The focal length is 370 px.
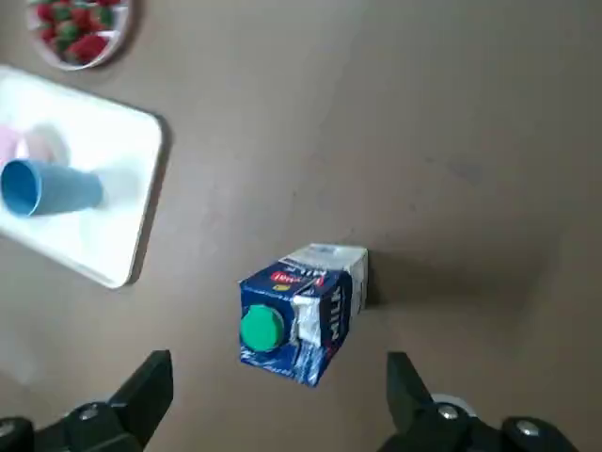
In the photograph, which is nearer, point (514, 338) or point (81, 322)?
point (514, 338)

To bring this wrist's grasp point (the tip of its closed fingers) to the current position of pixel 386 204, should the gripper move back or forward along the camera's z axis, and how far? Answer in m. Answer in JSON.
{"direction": "forward", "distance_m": 0.268}

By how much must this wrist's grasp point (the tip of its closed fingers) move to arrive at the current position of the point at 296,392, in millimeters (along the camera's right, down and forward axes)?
(1, 161, 319)

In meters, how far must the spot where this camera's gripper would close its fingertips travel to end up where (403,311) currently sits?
0.300

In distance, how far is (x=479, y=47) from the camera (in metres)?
0.381

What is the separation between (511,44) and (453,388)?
37.5 cm

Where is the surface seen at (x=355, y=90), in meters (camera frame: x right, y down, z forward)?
(0.062, -0.160, 0.426)

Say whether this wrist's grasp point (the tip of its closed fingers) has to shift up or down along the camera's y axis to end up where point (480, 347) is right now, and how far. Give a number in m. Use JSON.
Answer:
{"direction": "down", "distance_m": 0.078}

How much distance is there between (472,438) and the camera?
0.288 feet

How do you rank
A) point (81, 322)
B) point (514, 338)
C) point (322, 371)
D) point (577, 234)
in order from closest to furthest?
1. point (322, 371)
2. point (577, 234)
3. point (514, 338)
4. point (81, 322)

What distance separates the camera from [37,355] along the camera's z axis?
0.628 metres

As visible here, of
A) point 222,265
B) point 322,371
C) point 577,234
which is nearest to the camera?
point 322,371

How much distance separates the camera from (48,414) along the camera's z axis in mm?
628

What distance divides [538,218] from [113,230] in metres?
0.559

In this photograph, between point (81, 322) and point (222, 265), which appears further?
point (81, 322)

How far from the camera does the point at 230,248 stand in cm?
49.2

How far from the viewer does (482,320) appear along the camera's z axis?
39.7 centimetres

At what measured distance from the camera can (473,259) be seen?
396 mm

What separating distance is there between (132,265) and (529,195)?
20.63 inches

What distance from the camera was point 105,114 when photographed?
540 mm

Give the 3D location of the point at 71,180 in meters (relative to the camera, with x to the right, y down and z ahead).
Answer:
(-0.322, -0.066, 0.503)

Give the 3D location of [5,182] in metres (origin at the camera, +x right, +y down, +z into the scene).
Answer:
(-0.395, -0.060, 0.481)

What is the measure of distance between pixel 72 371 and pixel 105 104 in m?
0.438

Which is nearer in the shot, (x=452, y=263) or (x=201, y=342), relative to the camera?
(x=452, y=263)

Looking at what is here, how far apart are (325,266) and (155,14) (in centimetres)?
43.8

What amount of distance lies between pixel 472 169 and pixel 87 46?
0.547 m

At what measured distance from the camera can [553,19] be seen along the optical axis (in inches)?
14.12
